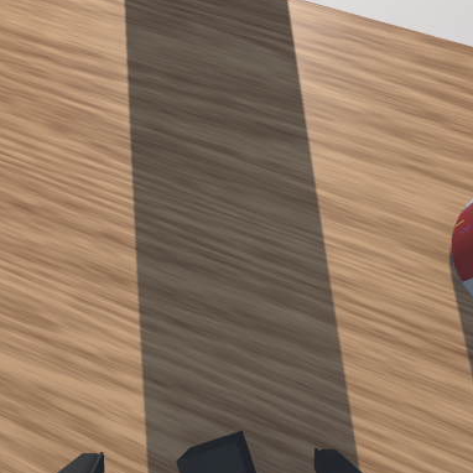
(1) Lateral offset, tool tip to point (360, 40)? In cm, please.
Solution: Probably 6.3 centimeters to the right.
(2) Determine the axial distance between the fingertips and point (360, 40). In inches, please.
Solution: Roughly 2.1 inches.
